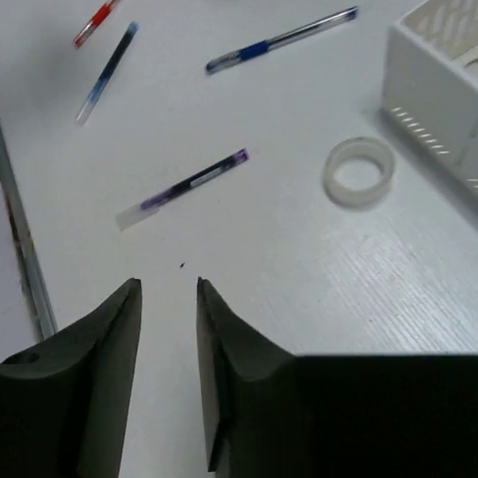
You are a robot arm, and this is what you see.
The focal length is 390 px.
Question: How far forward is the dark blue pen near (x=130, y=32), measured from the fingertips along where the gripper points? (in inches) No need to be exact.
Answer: 16 in

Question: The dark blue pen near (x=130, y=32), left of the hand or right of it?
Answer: left

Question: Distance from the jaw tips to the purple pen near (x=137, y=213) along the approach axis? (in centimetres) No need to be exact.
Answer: 19 cm

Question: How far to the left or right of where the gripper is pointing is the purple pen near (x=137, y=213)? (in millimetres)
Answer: 42 mm to the left

